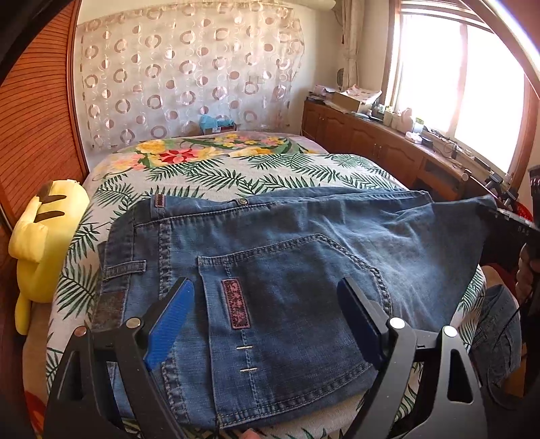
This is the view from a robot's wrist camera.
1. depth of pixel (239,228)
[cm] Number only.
21.7
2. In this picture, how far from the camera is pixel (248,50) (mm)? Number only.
1411
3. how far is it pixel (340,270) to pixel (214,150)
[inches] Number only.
43.2
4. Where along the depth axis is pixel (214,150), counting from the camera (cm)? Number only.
110.1
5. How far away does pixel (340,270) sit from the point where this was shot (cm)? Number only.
17.5
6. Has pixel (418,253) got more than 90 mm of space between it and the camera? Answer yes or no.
Yes
